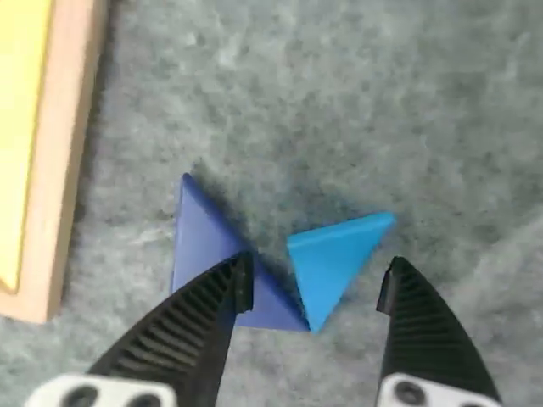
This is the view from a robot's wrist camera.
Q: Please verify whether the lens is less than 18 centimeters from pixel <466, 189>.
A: Yep.
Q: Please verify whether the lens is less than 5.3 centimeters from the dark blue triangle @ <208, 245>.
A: Nope.
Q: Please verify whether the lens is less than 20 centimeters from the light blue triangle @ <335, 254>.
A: Yep.
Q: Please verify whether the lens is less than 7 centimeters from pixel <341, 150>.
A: Nope.
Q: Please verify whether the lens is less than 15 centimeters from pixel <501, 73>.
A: Yep.
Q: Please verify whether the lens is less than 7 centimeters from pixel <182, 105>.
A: Nope.
